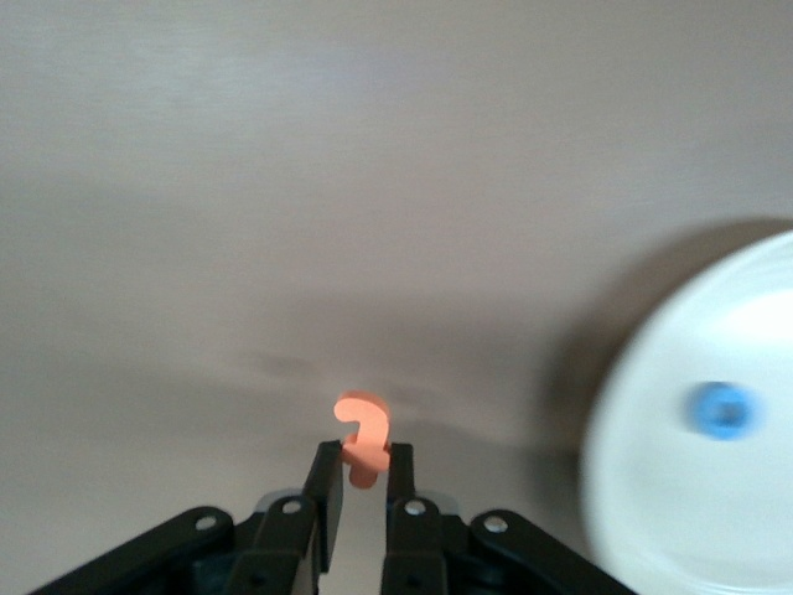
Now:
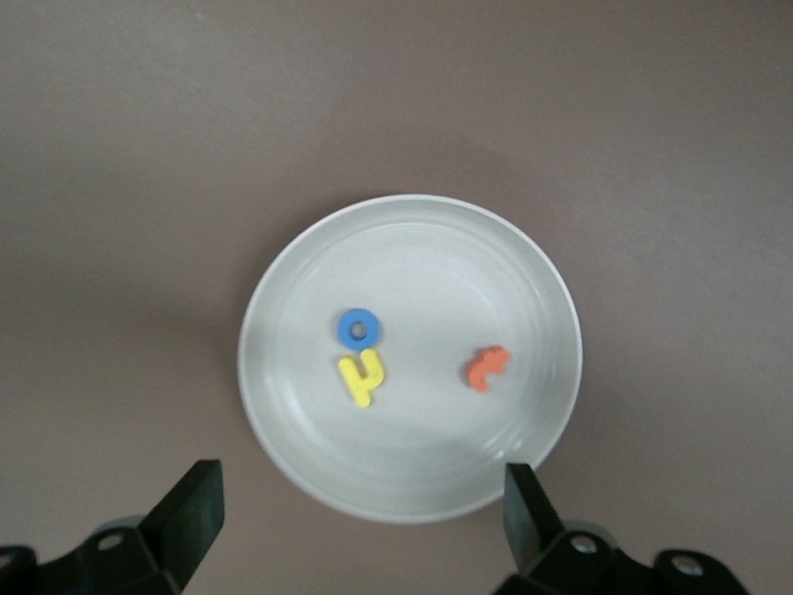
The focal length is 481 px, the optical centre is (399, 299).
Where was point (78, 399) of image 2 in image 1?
[338, 542]
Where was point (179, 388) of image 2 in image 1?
[474, 513]
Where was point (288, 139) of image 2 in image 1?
[630, 157]
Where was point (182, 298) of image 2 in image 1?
[482, 391]
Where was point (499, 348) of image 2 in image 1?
out of view
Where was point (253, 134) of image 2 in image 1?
[583, 154]
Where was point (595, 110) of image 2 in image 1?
out of view
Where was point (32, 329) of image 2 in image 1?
[276, 455]
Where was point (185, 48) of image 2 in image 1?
[489, 41]
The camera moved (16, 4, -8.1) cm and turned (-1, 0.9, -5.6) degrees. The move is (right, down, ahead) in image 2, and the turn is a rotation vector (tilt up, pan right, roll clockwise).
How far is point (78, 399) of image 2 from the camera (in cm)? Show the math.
Match in image 1: (338, 542)
Lens distortion: small
Without the rotation = (338, 542) rotated by (1, -0.9, 5.6) degrees = (308, 525)
Parallax in x = 308 - 78 = 230 px
Pixels from centre = 308 - 399 = -91 px
Depth = (focal length × move right - pixels from centre × move ahead) / parallax = (481 × 16 - (-91) × (-8.1)) / 230 = (7696 - 737.1) / 230 = 6958.9 / 230 = 30.3 cm
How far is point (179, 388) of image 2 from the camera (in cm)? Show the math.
Match in image 1: (474, 513)
Lens distortion: small
Without the rotation = (474, 513) rotated by (1, -0.9, 5.6) degrees = (445, 508)
Parallax in x = 445 - 179 = 266 px
Pixels from centre = 445 - 399 = 46 px
Depth = (focal length × move right - pixels from centre × move ahead) / parallax = (481 × 16 - 46 × (-8.1)) / 266 = (7696 - (-372.6)) / 266 = 8068.6 / 266 = 30.3 cm
